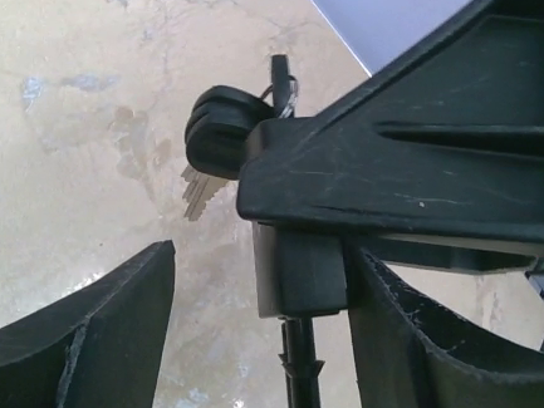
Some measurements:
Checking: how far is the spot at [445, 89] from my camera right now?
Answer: Its depth is about 11.1 centimeters.
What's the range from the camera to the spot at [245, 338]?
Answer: It's roughly 33.9 centimeters from the lens.
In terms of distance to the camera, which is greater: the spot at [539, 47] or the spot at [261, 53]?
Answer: The spot at [261, 53] is farther.
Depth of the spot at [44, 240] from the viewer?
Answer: Close to 29.7 centimeters.
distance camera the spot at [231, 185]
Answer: Depth: 38.2 centimeters.
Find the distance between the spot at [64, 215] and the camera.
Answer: It's roughly 30.9 centimeters from the lens.
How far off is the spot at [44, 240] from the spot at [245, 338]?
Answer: roughly 14.4 centimeters
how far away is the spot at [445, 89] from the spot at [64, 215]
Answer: Just about 26.3 centimeters.
